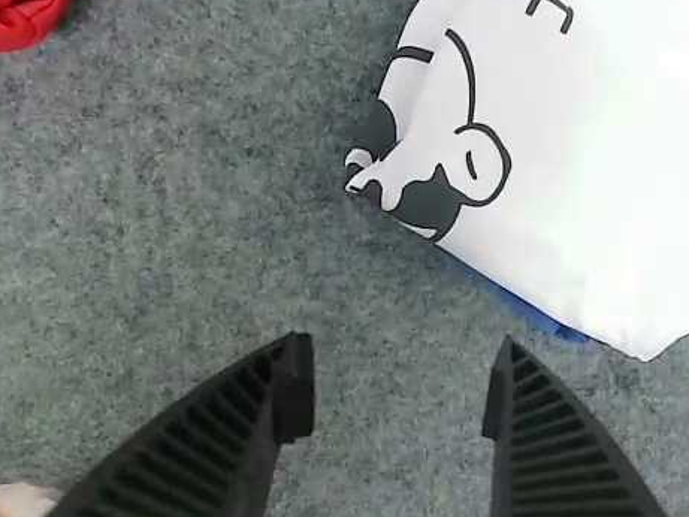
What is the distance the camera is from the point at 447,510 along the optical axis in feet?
0.945

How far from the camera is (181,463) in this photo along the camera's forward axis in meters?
0.096

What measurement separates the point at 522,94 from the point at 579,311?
0.264 ft

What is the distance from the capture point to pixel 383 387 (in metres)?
0.278

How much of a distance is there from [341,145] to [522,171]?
2.83 inches

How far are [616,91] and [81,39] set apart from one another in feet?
0.618

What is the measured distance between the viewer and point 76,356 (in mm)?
252

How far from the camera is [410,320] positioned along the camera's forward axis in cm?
27.8

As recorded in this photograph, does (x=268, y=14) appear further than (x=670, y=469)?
No

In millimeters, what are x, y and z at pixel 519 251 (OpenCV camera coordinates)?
(60, -2, 234)

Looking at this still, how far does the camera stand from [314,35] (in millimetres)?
255

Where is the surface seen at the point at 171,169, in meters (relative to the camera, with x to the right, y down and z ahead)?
(-0.065, -0.033, 0.251)

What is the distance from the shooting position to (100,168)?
0.246m

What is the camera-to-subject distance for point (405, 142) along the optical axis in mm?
218

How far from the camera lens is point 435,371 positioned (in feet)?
0.926

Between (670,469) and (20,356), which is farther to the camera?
(670,469)

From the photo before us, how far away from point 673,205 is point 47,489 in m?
0.251

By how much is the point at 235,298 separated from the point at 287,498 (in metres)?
0.083

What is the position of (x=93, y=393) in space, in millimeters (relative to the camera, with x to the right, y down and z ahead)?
(-94, 50, 255)

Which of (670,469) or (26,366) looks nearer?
(26,366)

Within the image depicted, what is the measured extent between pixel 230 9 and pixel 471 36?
8.9 cm
